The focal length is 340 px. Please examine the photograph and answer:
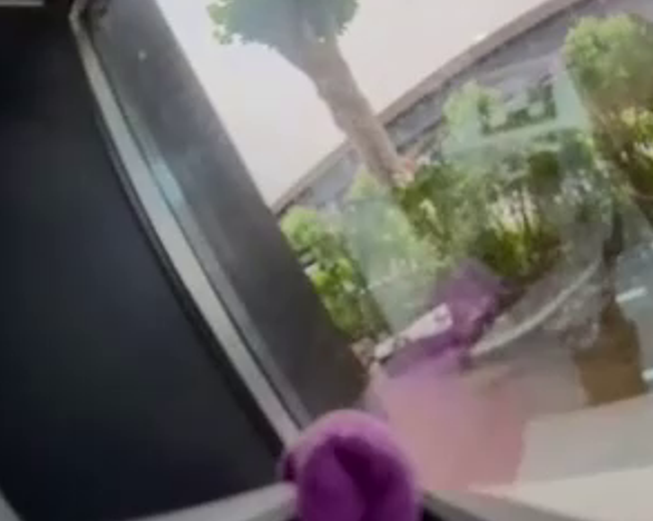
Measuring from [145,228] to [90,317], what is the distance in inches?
1.94

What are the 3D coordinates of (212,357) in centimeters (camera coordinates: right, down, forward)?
(-5.3, 4.3, 14.8)

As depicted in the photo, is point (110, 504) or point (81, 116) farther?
point (81, 116)

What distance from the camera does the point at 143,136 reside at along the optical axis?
0.549ft

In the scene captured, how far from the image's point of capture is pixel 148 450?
0.367ft

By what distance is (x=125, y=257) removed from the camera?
139 millimetres

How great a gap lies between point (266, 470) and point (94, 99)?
0.206 m

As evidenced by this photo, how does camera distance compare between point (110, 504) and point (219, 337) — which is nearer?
point (110, 504)

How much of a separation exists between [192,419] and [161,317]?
0.152ft

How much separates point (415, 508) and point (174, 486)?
0.100 meters

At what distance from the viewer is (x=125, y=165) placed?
0.509 feet

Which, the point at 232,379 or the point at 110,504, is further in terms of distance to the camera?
the point at 232,379

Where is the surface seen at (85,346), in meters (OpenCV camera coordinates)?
(-0.093, 0.030, 0.113)

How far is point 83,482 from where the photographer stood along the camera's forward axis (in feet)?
0.303

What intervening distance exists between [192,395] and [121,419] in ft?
0.104

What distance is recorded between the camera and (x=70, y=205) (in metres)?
0.130

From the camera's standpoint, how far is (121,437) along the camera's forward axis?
10.8 centimetres

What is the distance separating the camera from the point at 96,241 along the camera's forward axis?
13.3cm

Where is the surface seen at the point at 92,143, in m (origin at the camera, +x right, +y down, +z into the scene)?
(-0.112, -0.059, 0.147)

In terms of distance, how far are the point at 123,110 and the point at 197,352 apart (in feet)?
0.438

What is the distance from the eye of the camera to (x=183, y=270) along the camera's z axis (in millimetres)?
156
